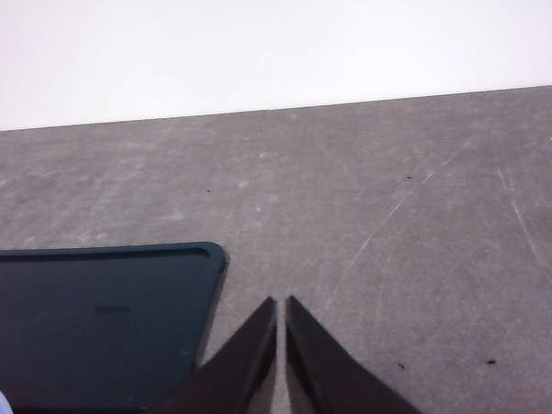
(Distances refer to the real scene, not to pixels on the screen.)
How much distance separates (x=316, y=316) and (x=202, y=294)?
8.8 centimetres

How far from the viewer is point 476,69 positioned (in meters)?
0.681

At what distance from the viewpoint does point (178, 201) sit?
1.547 ft

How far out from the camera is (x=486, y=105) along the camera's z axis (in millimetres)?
643

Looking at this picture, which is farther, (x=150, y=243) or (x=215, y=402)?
(x=150, y=243)

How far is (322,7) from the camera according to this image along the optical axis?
0.652m

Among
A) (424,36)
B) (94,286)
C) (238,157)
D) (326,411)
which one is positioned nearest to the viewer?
(326,411)

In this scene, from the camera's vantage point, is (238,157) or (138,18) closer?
(238,157)

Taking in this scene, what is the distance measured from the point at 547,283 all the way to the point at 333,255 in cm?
15.8

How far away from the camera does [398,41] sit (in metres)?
0.669

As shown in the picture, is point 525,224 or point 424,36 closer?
point 525,224

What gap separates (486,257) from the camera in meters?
0.335

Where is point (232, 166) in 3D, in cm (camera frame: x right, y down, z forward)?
(-5.7, -5.3, 54.0)

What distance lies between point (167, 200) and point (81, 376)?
239 mm

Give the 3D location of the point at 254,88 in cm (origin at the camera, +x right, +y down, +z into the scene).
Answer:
(-3.7, -20.5, 71.9)

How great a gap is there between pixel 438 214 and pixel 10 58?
737mm

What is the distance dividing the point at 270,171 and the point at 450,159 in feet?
0.706

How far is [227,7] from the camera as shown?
66.1 cm

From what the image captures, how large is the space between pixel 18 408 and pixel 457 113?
0.625m

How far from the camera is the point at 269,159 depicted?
547 millimetres

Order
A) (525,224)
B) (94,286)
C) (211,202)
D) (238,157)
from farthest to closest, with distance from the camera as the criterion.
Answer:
1. (238,157)
2. (211,202)
3. (525,224)
4. (94,286)

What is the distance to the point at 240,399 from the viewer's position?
0.231 feet

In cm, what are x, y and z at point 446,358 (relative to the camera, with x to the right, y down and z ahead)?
(10.5, 9.3, 25.7)
